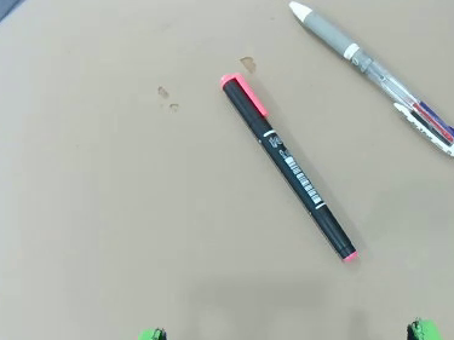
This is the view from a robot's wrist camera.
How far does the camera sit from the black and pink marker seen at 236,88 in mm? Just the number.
256
